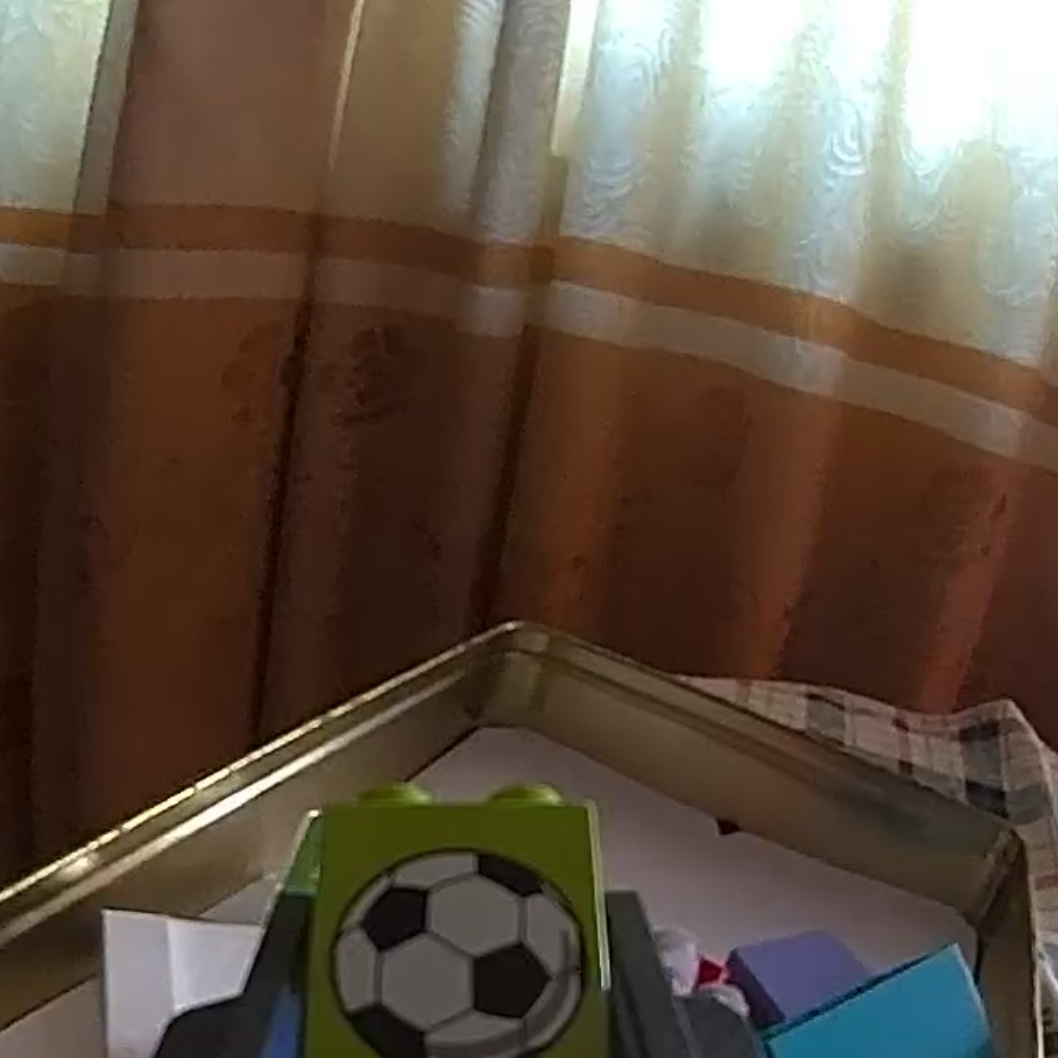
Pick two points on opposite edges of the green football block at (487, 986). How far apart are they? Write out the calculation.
Real size: about 3.0 cm
Opposite edges: (307, 993), (604, 982)
Size in pixels = sqrt((604 - 307)^2 + (993 - 982)^2) = 297 px
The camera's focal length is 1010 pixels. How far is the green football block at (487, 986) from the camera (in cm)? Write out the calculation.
Distance from the camera = focal length * real size / size in pixels = 1010 * 3.0 / 297 = 10.2 cm
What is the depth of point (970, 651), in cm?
70.5
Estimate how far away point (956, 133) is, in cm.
57.8
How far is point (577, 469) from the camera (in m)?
0.682
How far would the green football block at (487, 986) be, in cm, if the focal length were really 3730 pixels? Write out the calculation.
Distance from the camera = focal length * real size / size in pixels = 3730 * 3.0 / 297 = 37.7 cm
